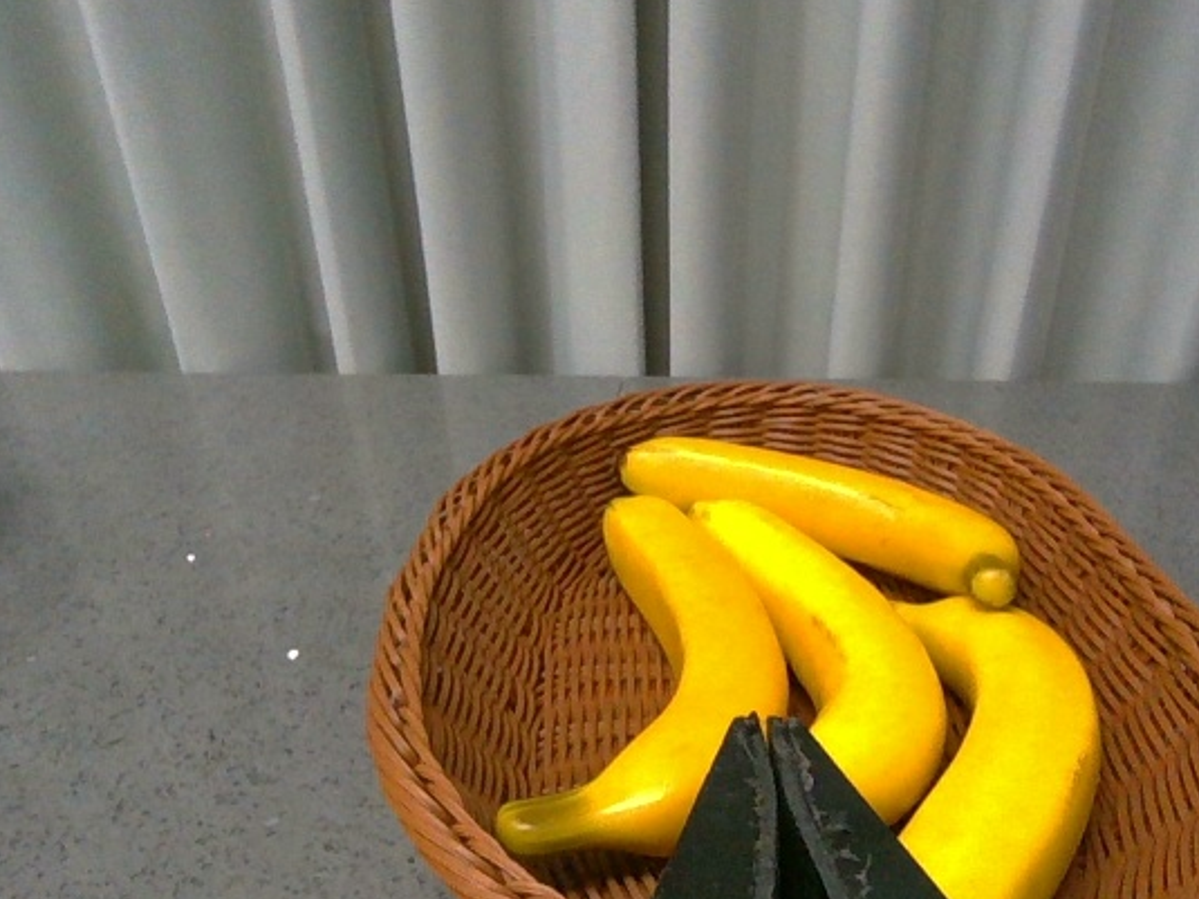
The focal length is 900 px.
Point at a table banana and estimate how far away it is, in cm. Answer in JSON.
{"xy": [888, 525], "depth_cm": 37.6}
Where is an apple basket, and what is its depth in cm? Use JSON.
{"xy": [518, 671], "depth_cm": 33.8}
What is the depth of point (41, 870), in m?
0.279
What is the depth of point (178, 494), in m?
0.494
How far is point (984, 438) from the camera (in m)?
0.397
